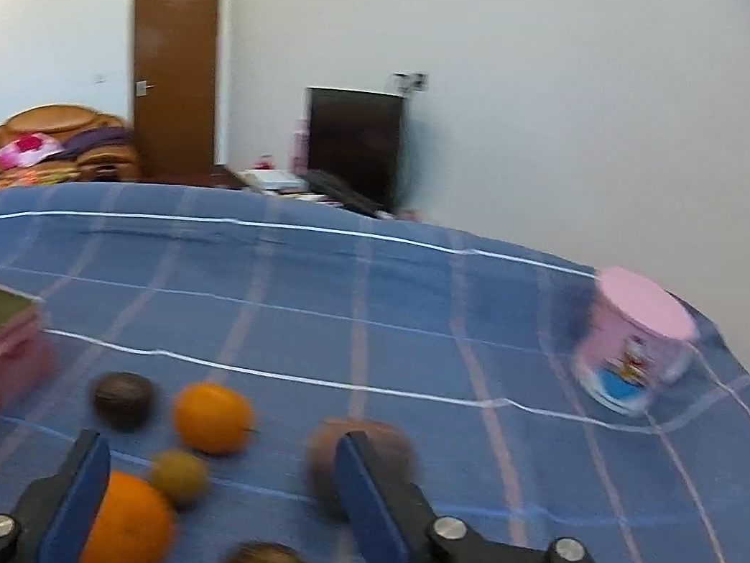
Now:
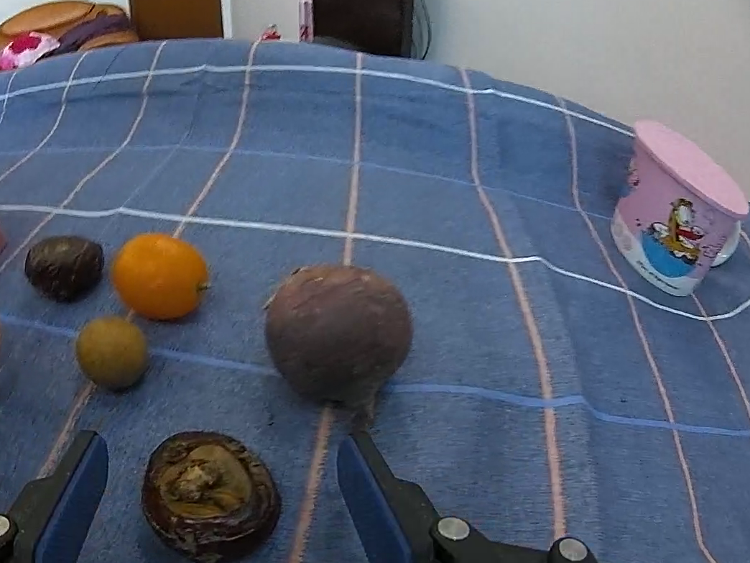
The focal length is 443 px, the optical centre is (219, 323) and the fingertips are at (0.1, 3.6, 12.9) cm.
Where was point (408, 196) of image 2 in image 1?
[406, 351]
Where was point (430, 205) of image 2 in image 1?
[424, 359]
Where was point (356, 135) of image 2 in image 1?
[364, 296]
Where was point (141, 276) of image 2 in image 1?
[197, 417]
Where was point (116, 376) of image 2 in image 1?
[184, 498]
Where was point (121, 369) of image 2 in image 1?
[189, 493]
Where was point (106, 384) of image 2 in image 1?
[175, 504]
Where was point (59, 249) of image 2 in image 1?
[120, 385]
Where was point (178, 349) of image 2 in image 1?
[228, 478]
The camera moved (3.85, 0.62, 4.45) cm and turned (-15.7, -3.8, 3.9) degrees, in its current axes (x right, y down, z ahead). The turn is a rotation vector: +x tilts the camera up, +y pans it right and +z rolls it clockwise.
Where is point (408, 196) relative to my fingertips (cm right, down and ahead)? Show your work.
Match in image 1: (406, 351)
Lens distortion: too large to triangulate
Estimated depth: about 24.4 cm
Right of the camera: about 11.5 cm
Down from the camera: about -7.7 cm
From the fingertips = (right, down, depth) - fingertips = (11.5, -7.7, 24.4) - (0.1, 3.6, 12.9) = (11.4, -11.3, 11.5) cm
Would the fingertips close on that exact spot? no
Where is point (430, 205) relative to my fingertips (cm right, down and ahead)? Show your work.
Match in image 1: (424, 359)
Lens distortion: too large to triangulate
Estimated depth: about 23.7 cm
Right of the camera: about 12.7 cm
Down from the camera: about -7.1 cm
From the fingertips = (right, down, depth) - fingertips = (12.7, -7.1, 23.7) - (0.1, 3.6, 12.9) = (12.6, -10.7, 10.8) cm
Would the fingertips close on that exact spot? no
